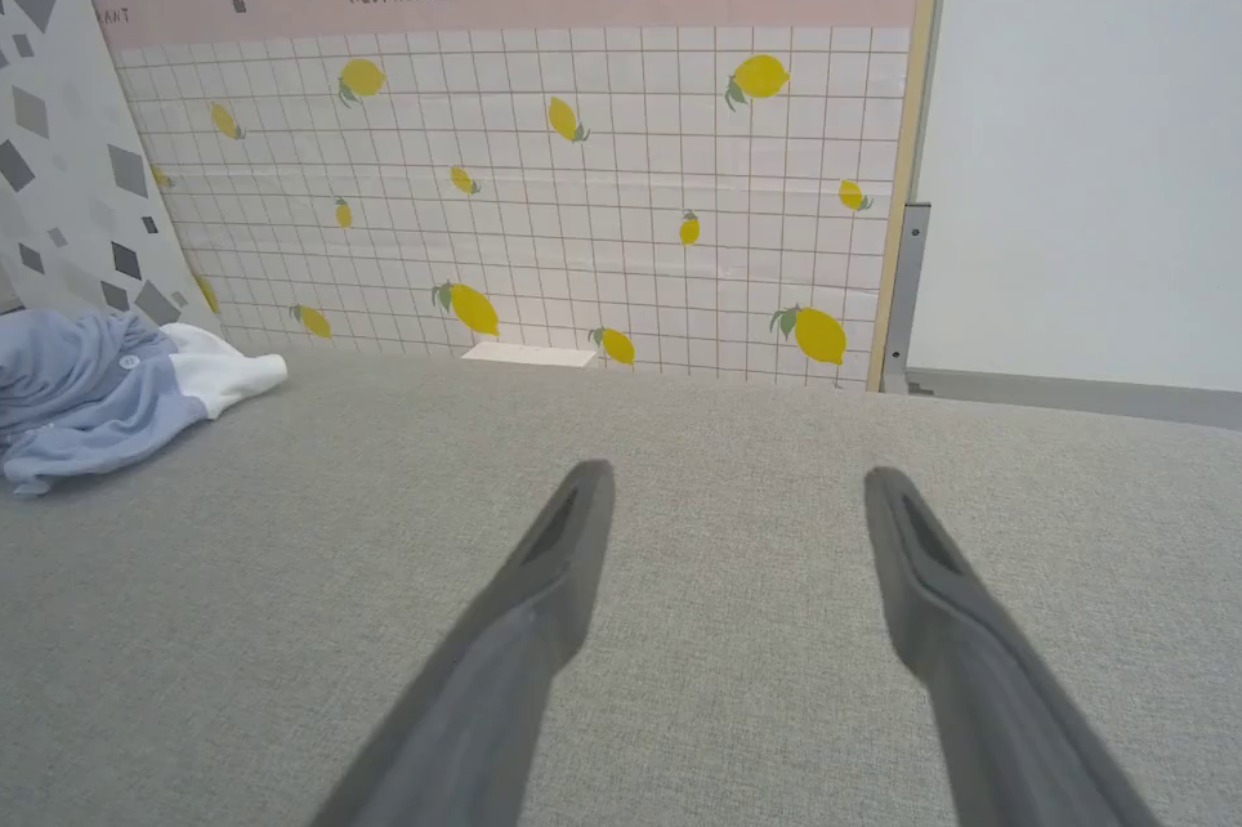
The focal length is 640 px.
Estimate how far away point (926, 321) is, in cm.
111.7
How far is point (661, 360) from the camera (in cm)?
104.2
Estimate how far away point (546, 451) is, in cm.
40.1
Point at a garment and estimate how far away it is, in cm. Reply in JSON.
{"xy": [53, 397], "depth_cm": 38.5}
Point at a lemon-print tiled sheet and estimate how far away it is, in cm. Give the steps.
Location: (597, 197)
Endpoints: (508, 340), (511, 29)
Span in pixels = √((511 − 508)² + (340 − 29)²) = 311 px
Physical span ≈ 46.7 cm
Depth = focal length × physical span / span in pixels = 640 × 46.7 / 311 = 96.1 cm
